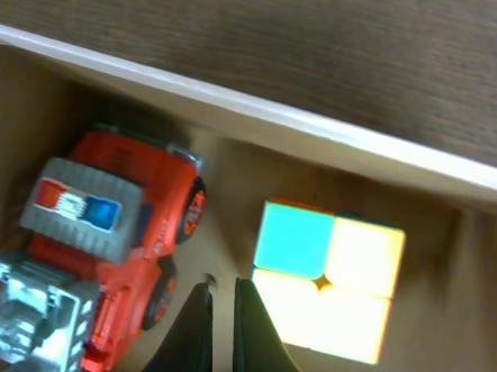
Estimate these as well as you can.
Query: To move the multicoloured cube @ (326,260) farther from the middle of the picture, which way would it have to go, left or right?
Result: Right.
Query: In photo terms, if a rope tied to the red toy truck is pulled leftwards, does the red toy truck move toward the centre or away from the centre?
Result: Away from the centre.
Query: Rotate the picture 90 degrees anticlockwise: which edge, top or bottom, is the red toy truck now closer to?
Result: Bottom.
